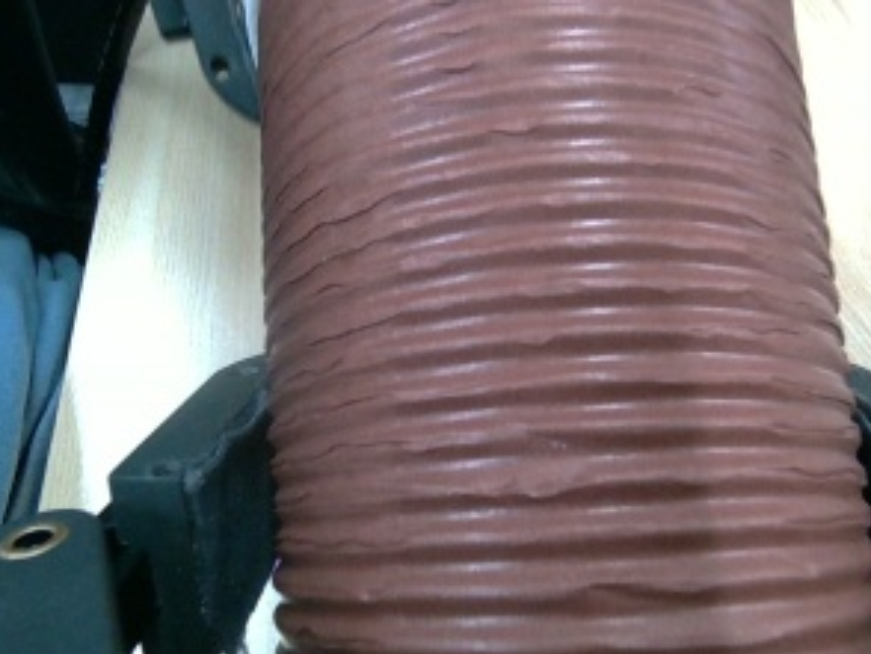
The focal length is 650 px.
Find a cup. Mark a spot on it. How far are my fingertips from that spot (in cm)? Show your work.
Where the fingertips would meet: at (532, 392), depth ≈ 11.2 cm
Cup: at (552, 267), depth ≈ 5.9 cm
Ahead = object depth - fingertip depth = 5.9 - 11.2 = -5.3 cm
Right of the fingertips ≈ -0.2 cm
Down from the fingertips ≈ -1.4 cm
Distance = sqrt(ahead^2 + right^2 + down^2) = sqrt((-5.3)^2 + (-0.2)^2 + (-1.4)^2) = 5.5 cm
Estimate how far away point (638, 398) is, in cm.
5.7
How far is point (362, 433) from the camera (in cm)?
6.3
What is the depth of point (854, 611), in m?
0.060
